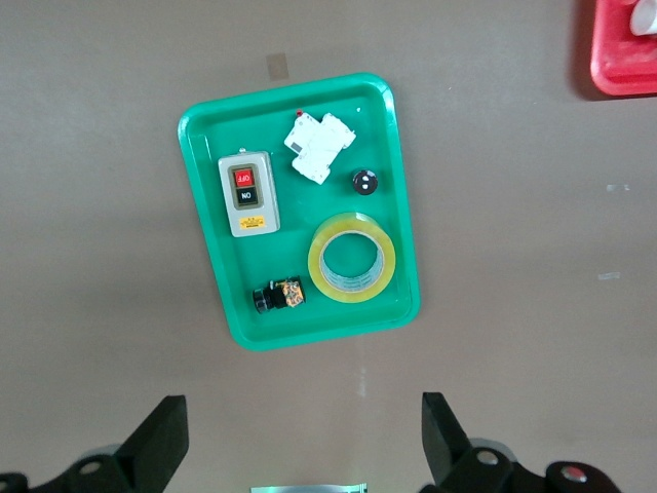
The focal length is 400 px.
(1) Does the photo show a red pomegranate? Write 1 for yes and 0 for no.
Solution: 0
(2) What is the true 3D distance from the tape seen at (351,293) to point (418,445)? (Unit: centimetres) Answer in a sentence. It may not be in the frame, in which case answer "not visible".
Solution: The Euclidean distance from the tape seen at (351,293) to point (418,445) measures 30.6 centimeters.
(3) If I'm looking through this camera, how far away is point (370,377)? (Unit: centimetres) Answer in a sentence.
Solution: Seen from the camera, point (370,377) lies at a depth of 60.2 centimeters.
